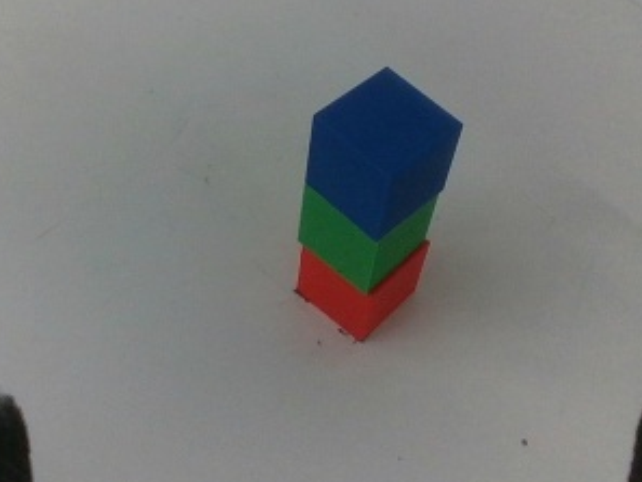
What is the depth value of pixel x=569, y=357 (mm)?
~556 millimetres
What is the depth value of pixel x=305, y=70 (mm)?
~657 millimetres
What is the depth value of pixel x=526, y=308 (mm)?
~571 millimetres
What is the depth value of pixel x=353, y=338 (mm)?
~549 millimetres
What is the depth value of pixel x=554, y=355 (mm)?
~555 millimetres
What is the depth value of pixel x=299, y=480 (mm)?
~502 millimetres
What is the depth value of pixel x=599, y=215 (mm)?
~613 millimetres
